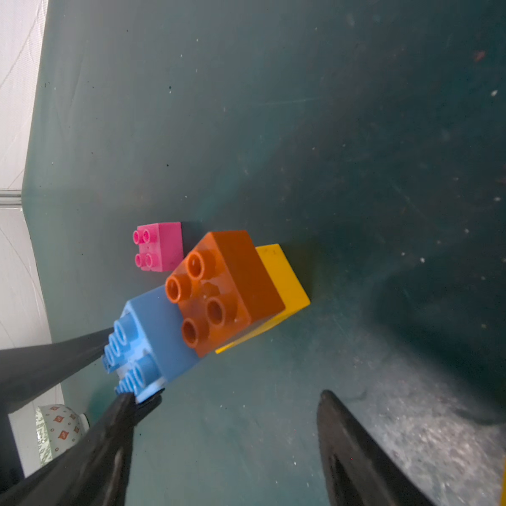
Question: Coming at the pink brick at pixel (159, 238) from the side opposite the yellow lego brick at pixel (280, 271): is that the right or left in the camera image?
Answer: left

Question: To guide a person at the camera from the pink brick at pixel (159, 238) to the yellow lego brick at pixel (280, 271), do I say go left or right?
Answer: right

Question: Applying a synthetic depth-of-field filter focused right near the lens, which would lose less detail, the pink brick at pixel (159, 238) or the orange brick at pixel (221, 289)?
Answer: the orange brick

